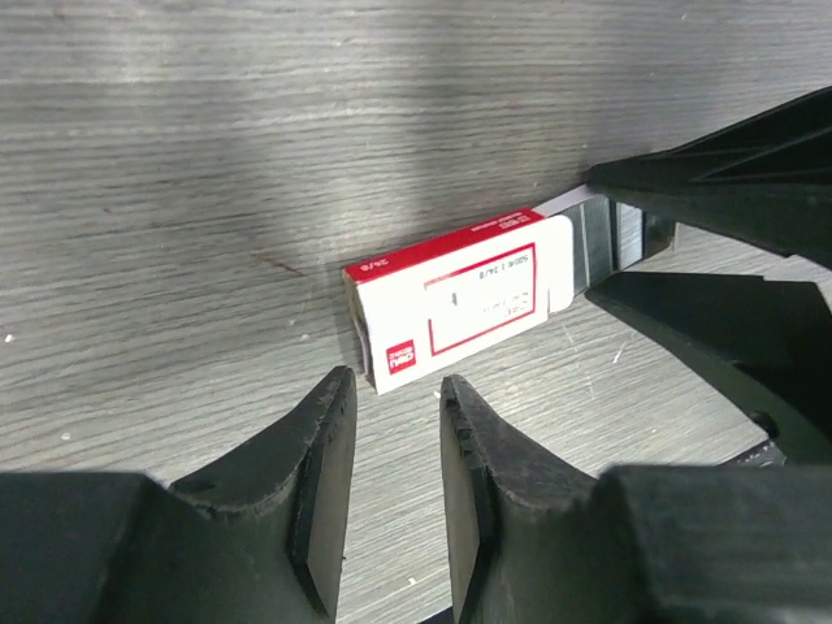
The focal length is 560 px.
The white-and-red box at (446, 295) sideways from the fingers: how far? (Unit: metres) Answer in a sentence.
The left-right offset of the white-and-red box at (446, 295) with respect to the end effector is 0.016 m right.

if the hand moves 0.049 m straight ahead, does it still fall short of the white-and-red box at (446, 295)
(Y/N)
N.

